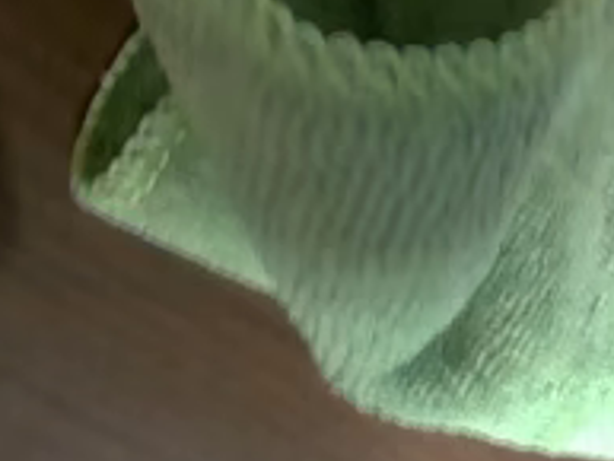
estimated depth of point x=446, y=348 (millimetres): 123
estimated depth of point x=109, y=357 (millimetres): 140
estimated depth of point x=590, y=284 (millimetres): 136
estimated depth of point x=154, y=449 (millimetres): 152
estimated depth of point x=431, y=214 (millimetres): 98
